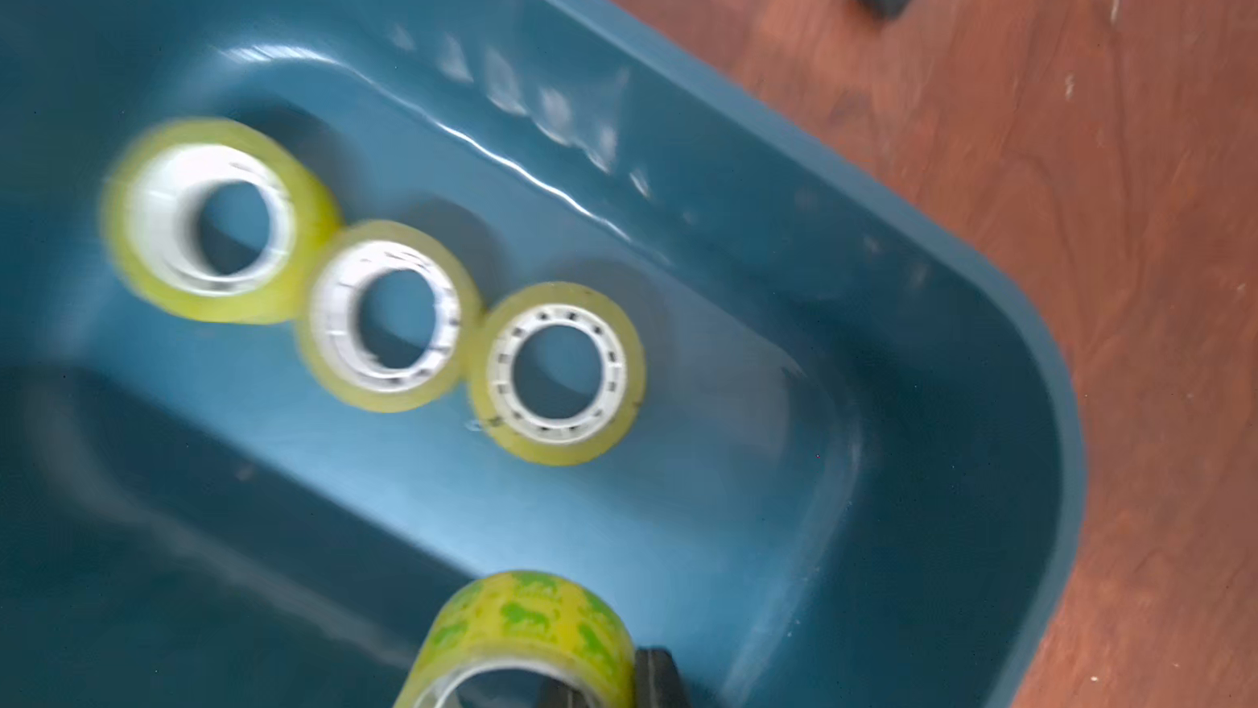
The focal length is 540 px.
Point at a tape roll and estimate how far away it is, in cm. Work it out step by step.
Position in the image: (186, 159)
Endpoints: (171, 312), (258, 132)
Apparent span = sqrt((258 - 171)**2 + (312 - 132)**2) = 200 px
Actual span ~ 4.7 cm
Distance = focal length * actual span / apparent span = 540 * 4.7 / 200 = 12.7 cm
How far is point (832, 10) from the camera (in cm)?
17.0
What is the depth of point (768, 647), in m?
0.17
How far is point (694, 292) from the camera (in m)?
0.16
